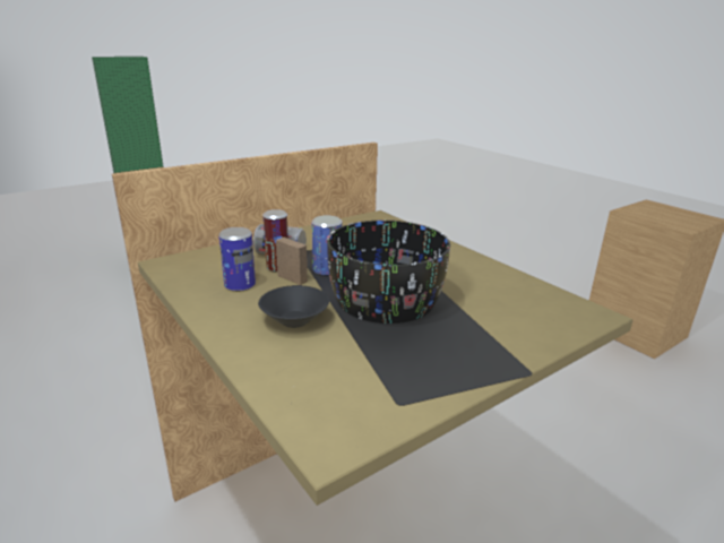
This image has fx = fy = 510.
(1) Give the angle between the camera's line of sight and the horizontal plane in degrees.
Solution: 25 degrees.
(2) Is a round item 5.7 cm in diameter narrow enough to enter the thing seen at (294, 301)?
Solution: Yes.
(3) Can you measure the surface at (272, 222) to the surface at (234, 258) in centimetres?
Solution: 12.3 cm.
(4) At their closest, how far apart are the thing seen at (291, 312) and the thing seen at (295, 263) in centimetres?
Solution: 8.4 cm.
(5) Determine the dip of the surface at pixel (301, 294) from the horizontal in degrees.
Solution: 47 degrees.
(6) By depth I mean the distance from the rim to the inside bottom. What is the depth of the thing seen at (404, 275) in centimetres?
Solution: 12.8 cm.
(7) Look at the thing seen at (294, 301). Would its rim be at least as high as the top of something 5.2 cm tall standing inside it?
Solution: No.
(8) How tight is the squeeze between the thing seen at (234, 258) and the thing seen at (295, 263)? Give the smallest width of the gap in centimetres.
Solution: 5.5 cm.
